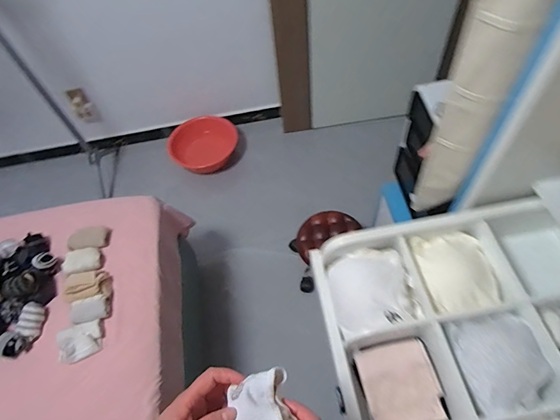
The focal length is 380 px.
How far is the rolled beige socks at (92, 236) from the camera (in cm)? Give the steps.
Edge pixels: (67, 240), (110, 236)
Physical span ≈ 12.9 cm
Apparent span = √((110 − 67)² + (240 − 236)²) = 43 px
Depth = focal length × physical span / apparent span = 380 × 12.9 / 43 = 114.0 cm
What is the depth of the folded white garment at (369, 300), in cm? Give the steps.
Edge pixels: (332, 300), (409, 278)
Physical span ≈ 12.7 cm
Apparent span = √((409 − 332)² + (300 − 278)²) = 80 px
Depth = focal length × physical span / apparent span = 380 × 12.7 / 80 = 60.3 cm
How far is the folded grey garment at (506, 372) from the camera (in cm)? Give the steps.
Edge pixels: (486, 315), (524, 409)
Physical span ≈ 14.1 cm
Apparent span = √((524 − 486)² + (409 − 315)²) = 101 px
Depth = focal length × physical span / apparent span = 380 × 14.1 / 101 = 53.0 cm
